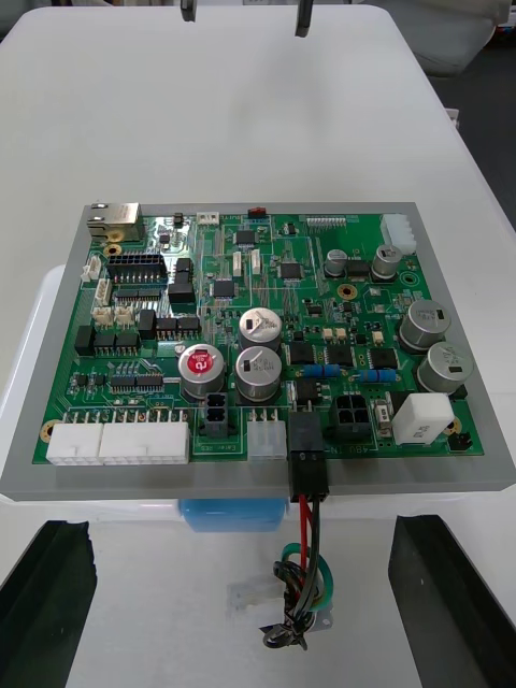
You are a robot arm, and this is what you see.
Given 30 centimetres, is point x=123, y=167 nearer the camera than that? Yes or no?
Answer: no
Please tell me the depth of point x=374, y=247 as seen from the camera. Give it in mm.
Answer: 224 millimetres
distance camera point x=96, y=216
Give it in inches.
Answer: 8.5 inches
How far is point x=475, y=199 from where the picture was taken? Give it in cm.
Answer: 49.2 centimetres
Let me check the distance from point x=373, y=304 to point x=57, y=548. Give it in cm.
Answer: 16.1 centimetres
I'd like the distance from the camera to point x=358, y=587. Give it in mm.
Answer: 268 millimetres
